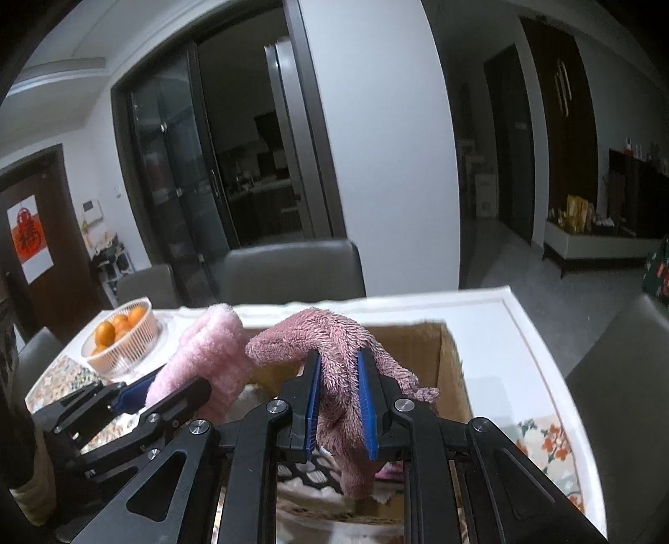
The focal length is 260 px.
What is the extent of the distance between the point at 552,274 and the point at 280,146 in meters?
3.451

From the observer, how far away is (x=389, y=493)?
0.187m

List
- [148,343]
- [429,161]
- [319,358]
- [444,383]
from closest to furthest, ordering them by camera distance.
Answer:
[319,358] → [444,383] → [148,343] → [429,161]

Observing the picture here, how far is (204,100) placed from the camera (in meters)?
1.077

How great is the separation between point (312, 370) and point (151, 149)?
2.035m

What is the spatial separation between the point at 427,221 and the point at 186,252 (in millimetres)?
1641

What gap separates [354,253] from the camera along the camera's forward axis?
51.9 cm

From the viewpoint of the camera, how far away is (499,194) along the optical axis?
2.651 metres

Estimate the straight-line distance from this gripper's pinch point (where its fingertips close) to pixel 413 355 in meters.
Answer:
0.104

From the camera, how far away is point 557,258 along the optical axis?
160.2cm

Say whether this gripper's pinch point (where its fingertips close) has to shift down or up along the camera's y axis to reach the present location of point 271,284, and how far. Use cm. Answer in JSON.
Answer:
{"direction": "up", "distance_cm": 4.5}

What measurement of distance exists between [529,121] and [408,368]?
104.98 inches

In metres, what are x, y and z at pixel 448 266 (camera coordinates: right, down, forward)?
(0.587, -0.115, 1.294)

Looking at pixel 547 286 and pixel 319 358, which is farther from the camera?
pixel 547 286

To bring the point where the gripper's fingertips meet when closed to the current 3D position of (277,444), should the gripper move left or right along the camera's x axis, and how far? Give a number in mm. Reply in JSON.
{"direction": "left", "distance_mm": 19}

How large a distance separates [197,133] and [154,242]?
93.5cm

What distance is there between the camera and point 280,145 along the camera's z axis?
3.041 m

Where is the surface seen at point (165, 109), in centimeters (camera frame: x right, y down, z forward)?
(-115.3, -118.7, 111.0)

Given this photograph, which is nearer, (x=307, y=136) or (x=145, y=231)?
(x=307, y=136)

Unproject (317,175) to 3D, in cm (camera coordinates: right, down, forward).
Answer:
(-11.2, -59.0, 125.6)

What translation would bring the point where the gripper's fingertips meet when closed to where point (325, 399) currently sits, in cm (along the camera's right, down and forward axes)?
(-0.7, 1.3, -2.1)

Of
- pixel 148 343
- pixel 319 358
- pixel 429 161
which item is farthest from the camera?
pixel 429 161

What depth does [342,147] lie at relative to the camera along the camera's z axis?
3.521 feet

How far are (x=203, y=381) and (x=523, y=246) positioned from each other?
2.771 meters

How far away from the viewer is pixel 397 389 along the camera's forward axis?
88 millimetres

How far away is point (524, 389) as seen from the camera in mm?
253
